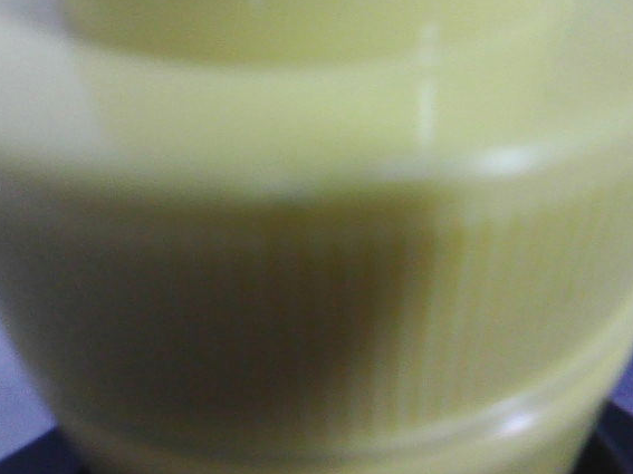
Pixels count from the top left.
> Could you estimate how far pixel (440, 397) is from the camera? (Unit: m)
0.085 m
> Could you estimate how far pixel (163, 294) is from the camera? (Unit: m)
0.079 m
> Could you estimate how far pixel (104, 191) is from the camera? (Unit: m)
0.090 m
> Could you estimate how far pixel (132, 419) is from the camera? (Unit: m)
0.074 m
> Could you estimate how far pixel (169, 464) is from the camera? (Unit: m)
0.071 m
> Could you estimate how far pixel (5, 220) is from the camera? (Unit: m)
0.091 m
